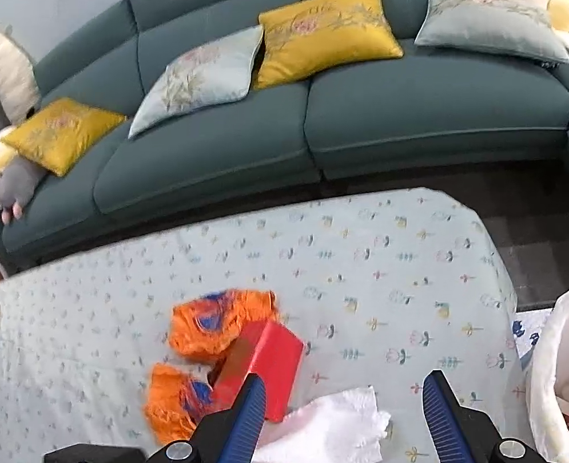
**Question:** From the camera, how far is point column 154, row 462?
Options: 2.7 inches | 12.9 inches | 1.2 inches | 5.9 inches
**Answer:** 2.7 inches

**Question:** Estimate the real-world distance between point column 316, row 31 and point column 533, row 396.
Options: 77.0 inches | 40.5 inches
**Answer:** 40.5 inches

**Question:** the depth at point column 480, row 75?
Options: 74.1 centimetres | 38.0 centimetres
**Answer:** 74.1 centimetres

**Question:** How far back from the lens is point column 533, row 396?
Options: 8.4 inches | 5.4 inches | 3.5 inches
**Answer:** 8.4 inches

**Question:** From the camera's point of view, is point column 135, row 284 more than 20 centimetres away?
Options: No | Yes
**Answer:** Yes

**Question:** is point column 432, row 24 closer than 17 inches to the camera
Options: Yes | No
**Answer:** No

